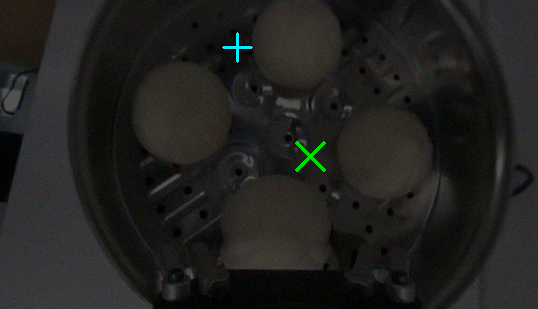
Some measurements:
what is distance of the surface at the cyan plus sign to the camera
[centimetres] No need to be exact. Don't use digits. twenty-nine centimetres
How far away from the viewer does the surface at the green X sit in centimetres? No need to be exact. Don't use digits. twenty-nine centimetres
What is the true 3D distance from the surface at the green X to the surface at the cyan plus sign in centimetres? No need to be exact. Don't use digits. eleven centimetres
